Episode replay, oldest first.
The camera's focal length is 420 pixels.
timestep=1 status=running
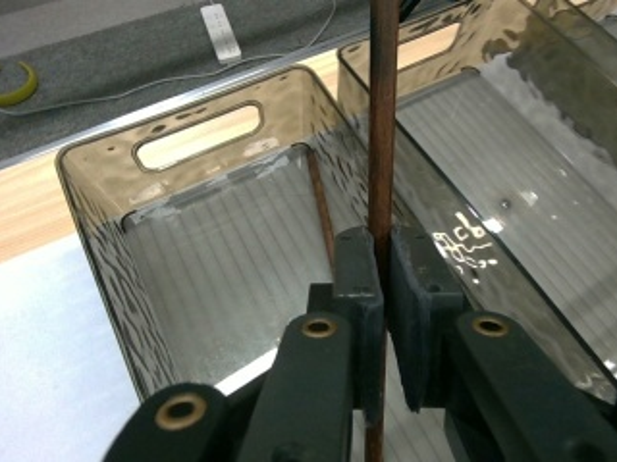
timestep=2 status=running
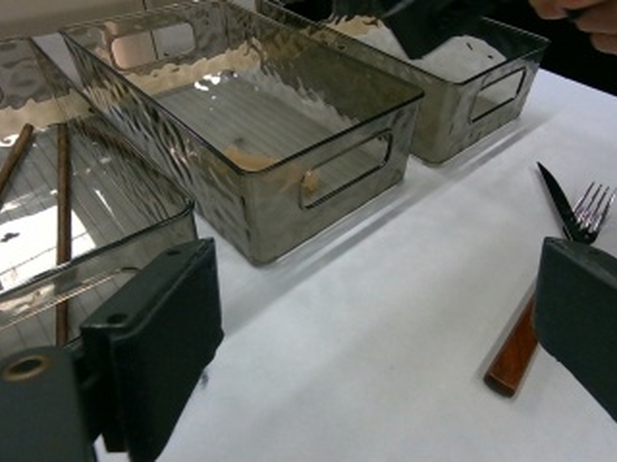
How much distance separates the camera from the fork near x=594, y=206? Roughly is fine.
316 mm
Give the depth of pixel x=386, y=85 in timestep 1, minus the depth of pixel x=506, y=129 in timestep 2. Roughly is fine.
-315 mm
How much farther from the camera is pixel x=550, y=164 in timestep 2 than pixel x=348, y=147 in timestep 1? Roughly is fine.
96 mm
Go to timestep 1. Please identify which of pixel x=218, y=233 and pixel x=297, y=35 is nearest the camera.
pixel x=218, y=233
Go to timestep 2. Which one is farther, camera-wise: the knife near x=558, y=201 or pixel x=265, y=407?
the knife near x=558, y=201
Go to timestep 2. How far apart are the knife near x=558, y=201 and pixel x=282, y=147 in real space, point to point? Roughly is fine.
230 mm
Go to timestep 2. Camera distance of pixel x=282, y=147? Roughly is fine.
367 mm
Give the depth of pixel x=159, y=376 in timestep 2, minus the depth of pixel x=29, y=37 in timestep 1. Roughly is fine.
-1284 mm
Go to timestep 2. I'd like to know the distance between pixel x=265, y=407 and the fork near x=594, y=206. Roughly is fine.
293 mm
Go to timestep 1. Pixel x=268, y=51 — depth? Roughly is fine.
1310 mm
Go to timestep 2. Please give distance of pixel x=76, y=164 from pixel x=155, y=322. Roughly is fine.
320 mm
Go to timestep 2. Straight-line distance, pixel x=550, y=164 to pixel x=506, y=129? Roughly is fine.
61 mm
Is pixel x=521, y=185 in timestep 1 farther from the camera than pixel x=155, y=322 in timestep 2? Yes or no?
yes
